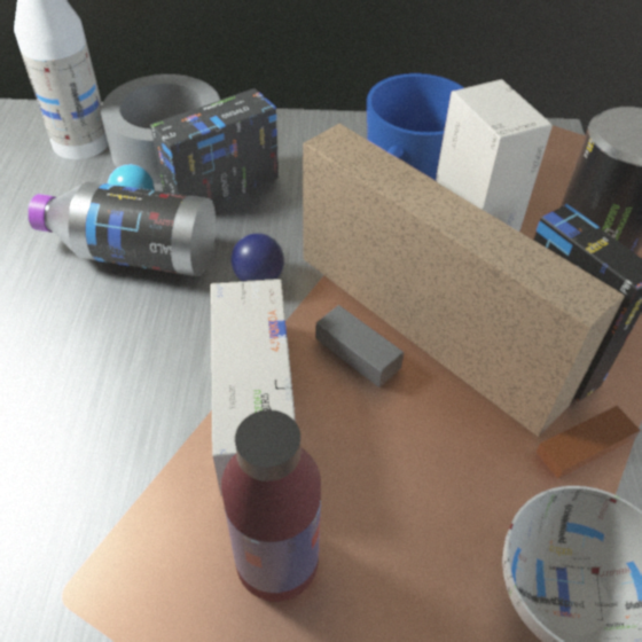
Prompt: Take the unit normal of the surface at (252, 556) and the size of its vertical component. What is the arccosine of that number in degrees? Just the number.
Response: 90

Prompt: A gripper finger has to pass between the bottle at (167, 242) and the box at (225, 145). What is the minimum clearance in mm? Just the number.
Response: 21

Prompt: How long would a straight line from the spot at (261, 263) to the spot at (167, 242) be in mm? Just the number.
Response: 73

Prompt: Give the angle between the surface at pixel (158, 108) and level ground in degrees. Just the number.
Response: 90

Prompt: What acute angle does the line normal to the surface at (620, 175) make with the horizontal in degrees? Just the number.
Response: 0

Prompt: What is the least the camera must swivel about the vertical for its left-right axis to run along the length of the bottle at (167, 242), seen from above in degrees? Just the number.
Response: 11

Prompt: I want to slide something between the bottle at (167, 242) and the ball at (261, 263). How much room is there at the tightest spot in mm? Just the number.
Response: 25

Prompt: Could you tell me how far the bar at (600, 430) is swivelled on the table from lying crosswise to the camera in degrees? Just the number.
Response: 27

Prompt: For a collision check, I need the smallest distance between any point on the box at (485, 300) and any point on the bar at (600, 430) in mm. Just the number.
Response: 8

